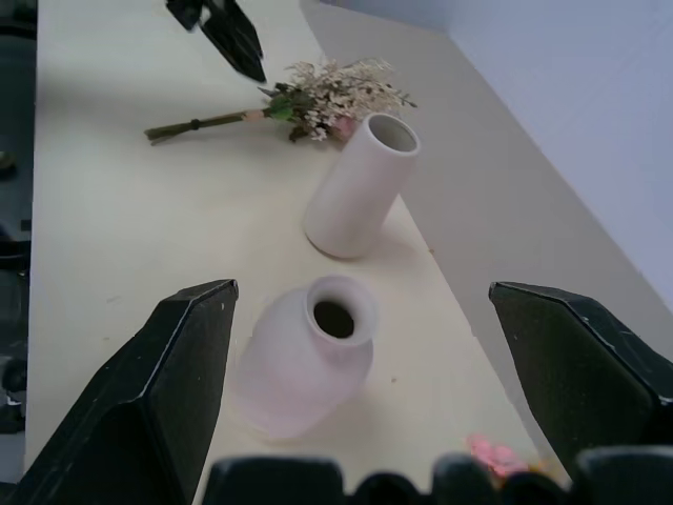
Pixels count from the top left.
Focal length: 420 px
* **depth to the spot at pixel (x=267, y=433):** 30.8 cm
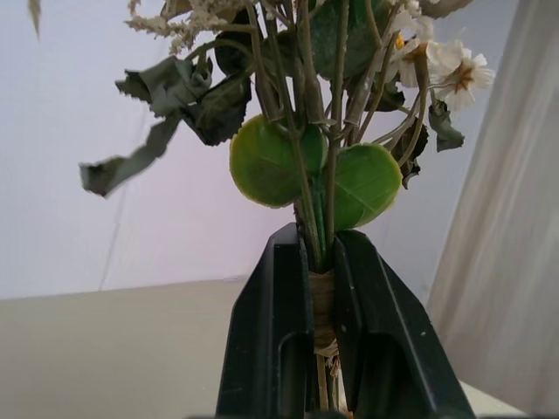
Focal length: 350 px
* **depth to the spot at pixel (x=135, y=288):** 62.8 cm
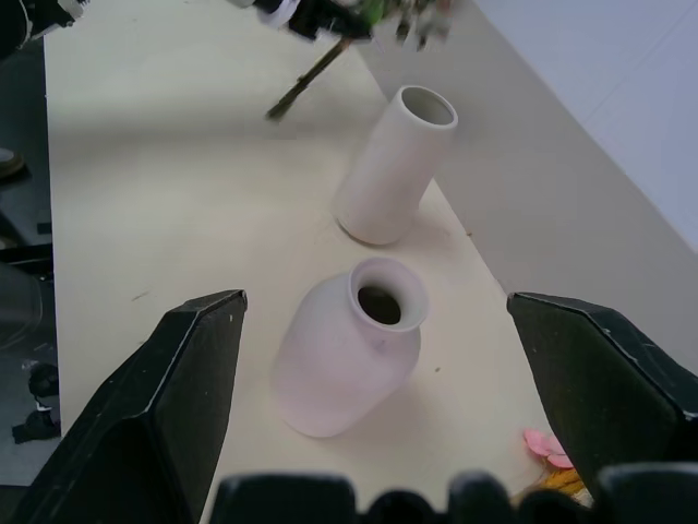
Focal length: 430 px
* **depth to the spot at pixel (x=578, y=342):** 7.6 cm
